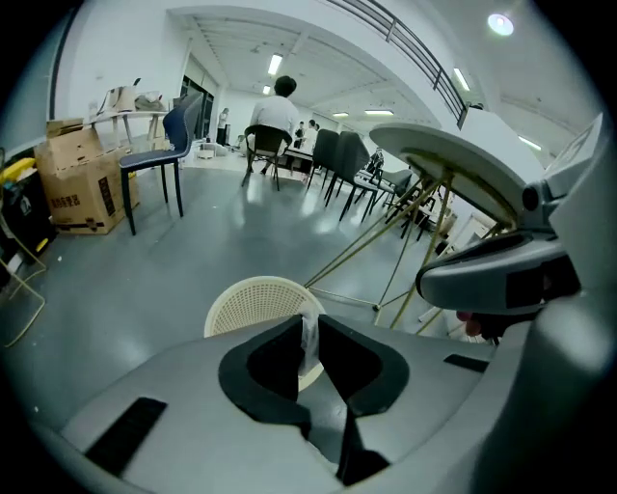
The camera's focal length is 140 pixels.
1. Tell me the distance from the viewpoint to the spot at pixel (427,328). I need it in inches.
27.8
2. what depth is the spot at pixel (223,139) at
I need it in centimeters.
477.8
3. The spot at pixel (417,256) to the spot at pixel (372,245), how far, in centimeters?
70.8
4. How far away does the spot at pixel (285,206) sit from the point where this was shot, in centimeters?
142.1
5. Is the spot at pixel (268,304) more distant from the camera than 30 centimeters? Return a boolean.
true
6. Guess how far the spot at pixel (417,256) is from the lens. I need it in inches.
58.7
